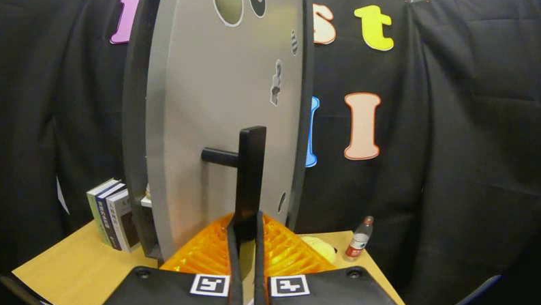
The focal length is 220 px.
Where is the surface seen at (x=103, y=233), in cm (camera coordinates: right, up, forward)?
(-54.2, -33.9, 55.0)

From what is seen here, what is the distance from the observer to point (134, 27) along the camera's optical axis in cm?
34.1

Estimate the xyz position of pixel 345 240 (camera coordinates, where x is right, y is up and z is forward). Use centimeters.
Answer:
(30.8, -41.9, 81.8)

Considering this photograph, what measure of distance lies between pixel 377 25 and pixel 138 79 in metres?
0.934

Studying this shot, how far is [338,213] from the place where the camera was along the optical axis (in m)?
0.887

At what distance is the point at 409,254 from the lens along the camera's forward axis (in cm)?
80.8

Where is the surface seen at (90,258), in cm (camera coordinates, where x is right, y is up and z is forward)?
(-56.5, -43.5, 46.8)

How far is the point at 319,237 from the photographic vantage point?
2.790 ft

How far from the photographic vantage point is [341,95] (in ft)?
2.585

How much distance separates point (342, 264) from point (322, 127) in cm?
57.9

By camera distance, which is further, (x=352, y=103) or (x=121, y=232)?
(x=352, y=103)

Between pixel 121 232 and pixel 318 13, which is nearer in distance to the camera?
pixel 121 232

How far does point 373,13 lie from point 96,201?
1.324 m

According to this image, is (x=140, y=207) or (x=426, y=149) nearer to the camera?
(x=140, y=207)

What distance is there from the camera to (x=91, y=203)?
1.697 feet

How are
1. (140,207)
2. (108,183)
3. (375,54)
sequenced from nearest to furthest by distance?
(140,207) → (108,183) → (375,54)

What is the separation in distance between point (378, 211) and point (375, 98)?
0.554m

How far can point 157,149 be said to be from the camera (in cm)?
10.6

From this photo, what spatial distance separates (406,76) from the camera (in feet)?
2.524

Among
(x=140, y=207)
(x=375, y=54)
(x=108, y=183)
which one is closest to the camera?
(x=140, y=207)

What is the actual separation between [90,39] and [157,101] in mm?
1039

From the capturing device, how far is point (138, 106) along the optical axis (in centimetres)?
42.5

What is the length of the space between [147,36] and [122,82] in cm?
43.2
